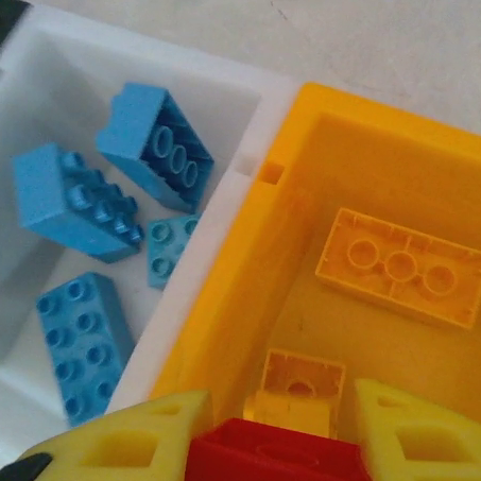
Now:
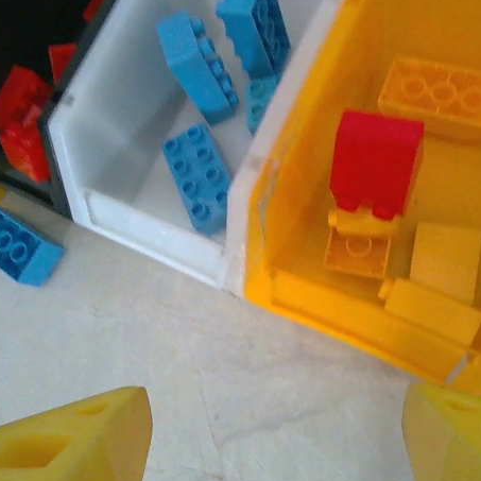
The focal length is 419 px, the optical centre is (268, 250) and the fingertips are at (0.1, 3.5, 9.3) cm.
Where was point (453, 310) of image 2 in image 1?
out of view
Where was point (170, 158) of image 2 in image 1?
[45, 320]
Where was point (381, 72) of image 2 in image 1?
[323, 222]
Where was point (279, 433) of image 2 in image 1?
out of view
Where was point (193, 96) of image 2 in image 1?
[72, 244]
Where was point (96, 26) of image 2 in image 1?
out of view
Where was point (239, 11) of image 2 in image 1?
[124, 156]
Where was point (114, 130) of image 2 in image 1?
out of view
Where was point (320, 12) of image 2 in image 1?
[226, 184]
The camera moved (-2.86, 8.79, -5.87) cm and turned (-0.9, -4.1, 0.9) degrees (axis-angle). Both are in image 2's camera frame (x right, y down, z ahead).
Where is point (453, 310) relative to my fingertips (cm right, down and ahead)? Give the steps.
In image 1: out of view, so can't triangulate
Estimated depth ≈ 17.7 cm
Right of the camera = (x − centre x) × depth / focal length = (453 − 268) × 17.7 / 419 = 7.8 cm
Down from the camera = (y − centre y) × depth / focal length = (310 − 250) × 17.7 / 419 = 2.5 cm
From the fingertips = (right, down, depth) − fingertips = (7.8, 2.5, 17.7) − (0.1, 3.5, 9.3) = (7.7, -1.0, 8.4) cm
If I closed now, would that point be between the fingertips? no
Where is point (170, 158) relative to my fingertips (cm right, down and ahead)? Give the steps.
In image 1: (45, 320)
Lens distortion: small
Without the rotation = (45, 320) rotated by (0.9, 4.1, -0.9) degrees = (84, 314)
Shift in y = 314 − 158 = 156 px
Pixels from centre = 314 − 250 = 64 px
Depth = (focal length × move down − pixels from centre × move ahead) / shift = (419 × 8.79 − 64 × (-5.87)) / 156 = (3683.01 − (-375.68)) / 156 = 4058.69 / 156 = 26.0 cm
Right of the camera = (x − centre x) × depth / focal length = (170 − 268) × 26.0 / 419 = -6.1 cm
Down from the camera = (y − centre y) × depth / focal length = (158 − 250) × 26.0 / 419 = -5.7 cm
From the fingertips = (right, down, depth) − fingertips = (-6.1, -5.7, 26.0) − (0.1, 3.5, 9.3) = (-6.2, -9.2, 16.7) cm
If I closed now, would that point be between the fingertips? no
